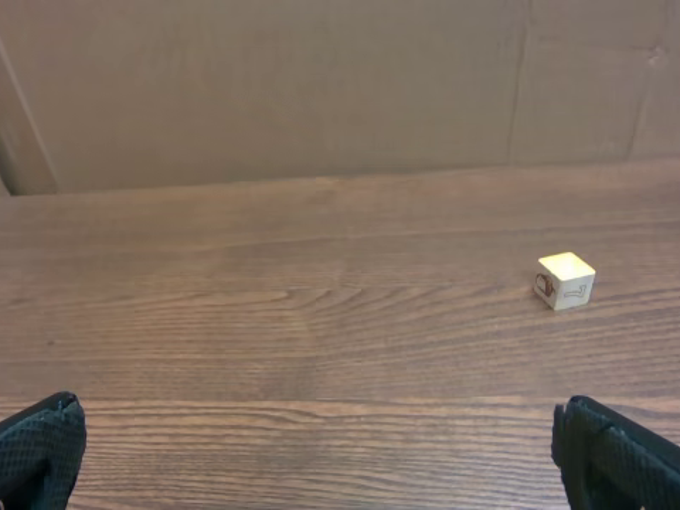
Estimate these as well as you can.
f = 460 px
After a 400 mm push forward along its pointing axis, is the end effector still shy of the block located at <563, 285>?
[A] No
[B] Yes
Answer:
[A] No
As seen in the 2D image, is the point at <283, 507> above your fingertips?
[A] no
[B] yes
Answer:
[A] no
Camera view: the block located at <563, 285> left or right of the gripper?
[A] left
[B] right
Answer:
[B] right
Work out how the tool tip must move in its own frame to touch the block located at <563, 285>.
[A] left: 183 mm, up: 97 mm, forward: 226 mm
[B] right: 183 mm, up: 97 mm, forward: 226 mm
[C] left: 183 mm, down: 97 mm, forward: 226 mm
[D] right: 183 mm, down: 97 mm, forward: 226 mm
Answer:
[D] right: 183 mm, down: 97 mm, forward: 226 mm
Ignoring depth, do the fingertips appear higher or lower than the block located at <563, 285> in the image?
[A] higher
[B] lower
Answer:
[B] lower
